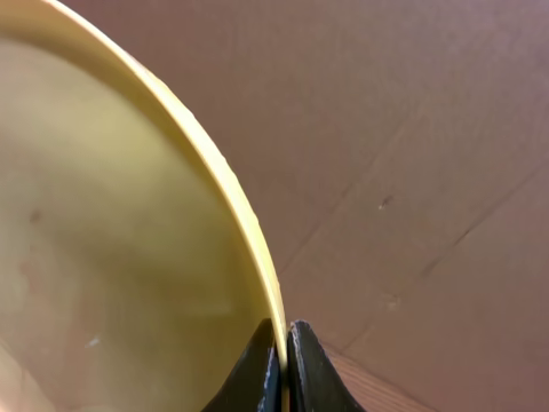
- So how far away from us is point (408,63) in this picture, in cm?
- 35.8 cm.
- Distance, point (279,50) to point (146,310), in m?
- 0.332 m.
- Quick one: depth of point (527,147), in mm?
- 365 mm.
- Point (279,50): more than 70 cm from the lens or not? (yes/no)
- No.
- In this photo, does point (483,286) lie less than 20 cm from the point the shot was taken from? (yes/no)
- No.
